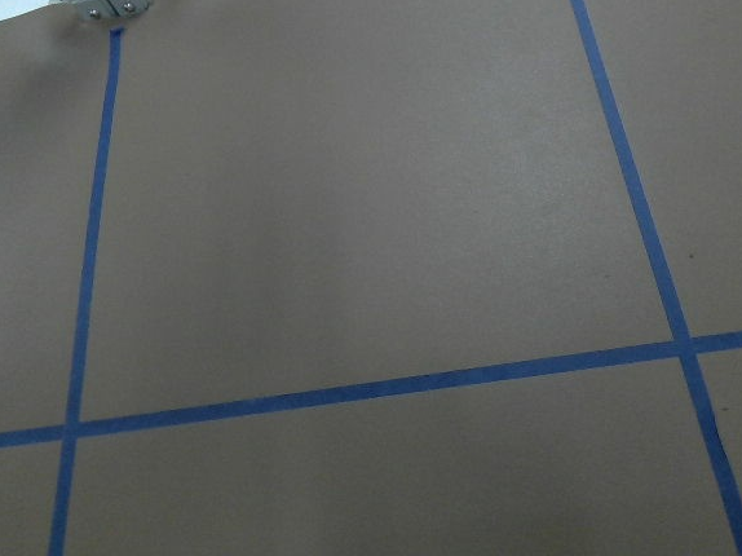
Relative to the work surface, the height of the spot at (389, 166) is 0.0 cm.
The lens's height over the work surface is 37.7 cm.
